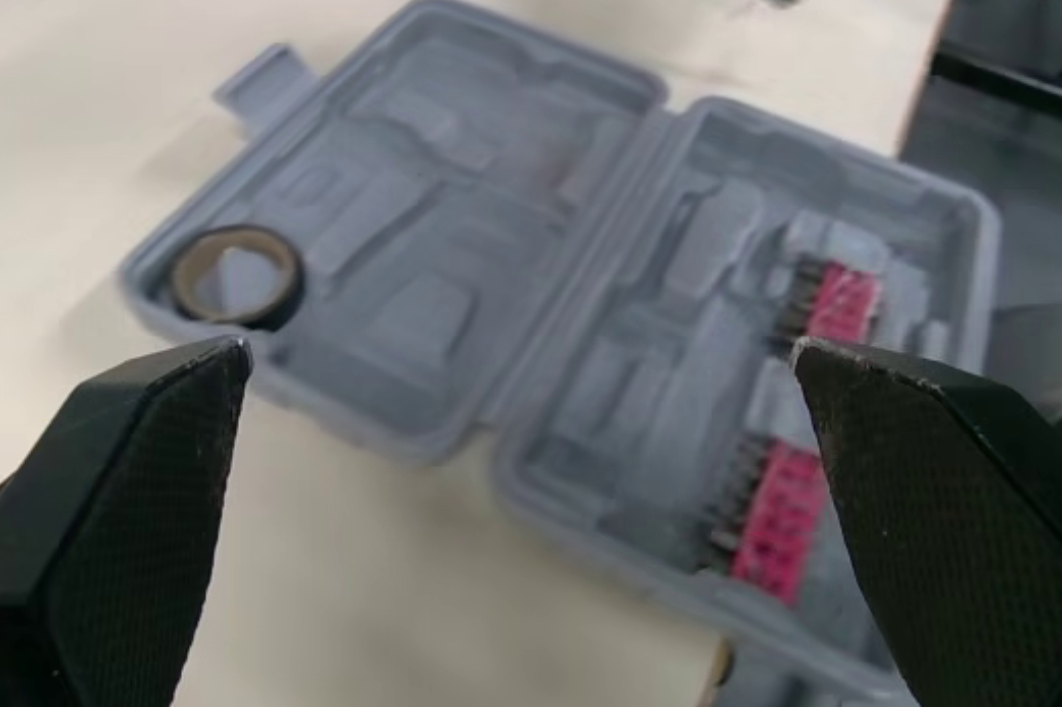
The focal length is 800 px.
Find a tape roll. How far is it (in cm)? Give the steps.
Pixel: (198, 257)
Edge pixels: (170, 277), (302, 277)
Apparent size = 302 - 170 = 132 px
Real size ≈ 4.2 cm
Depth = focal length × real size / apparent size = 800 × 4.2 / 132 = 25.5 cm
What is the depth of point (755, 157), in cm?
30.9
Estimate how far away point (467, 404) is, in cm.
23.2
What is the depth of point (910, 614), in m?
0.08
